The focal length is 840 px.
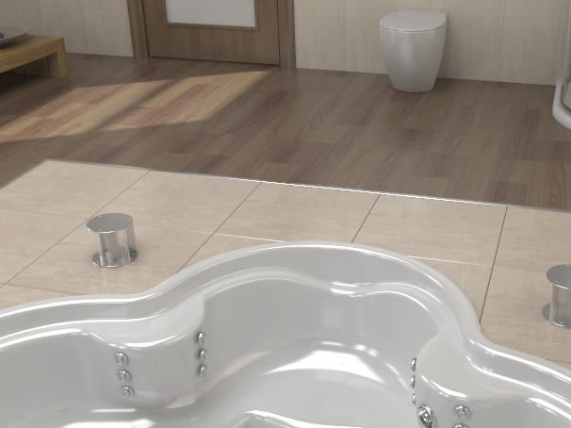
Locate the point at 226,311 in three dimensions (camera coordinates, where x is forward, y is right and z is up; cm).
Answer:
(281, -19, -33)

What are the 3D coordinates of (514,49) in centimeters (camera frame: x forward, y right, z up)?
(455, 127, 91)

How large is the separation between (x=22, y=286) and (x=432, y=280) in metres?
1.31

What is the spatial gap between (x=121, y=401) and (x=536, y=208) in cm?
164

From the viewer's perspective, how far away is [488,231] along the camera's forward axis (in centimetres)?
295

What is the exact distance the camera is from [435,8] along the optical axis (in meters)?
4.61

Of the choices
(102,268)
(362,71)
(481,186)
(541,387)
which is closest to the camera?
(541,387)

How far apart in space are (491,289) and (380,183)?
926 mm

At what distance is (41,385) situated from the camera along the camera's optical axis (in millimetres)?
2623

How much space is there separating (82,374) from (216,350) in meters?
0.44

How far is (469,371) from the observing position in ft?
7.48

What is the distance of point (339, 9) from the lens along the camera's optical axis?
4799 mm

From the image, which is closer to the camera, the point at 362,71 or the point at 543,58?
the point at 543,58

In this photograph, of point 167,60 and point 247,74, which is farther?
point 167,60

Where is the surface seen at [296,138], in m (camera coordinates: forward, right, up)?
(3.92, 0.05, 0.35)

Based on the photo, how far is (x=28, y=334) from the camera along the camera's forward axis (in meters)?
2.57

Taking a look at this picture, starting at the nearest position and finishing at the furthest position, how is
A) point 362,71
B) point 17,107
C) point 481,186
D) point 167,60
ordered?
point 481,186, point 17,107, point 362,71, point 167,60

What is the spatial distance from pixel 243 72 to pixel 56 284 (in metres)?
2.52

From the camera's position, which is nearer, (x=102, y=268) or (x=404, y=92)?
(x=102, y=268)

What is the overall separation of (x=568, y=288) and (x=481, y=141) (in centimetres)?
157

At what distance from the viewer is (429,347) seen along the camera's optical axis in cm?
240

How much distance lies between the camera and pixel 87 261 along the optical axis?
288 cm

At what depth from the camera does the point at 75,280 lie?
2762 mm
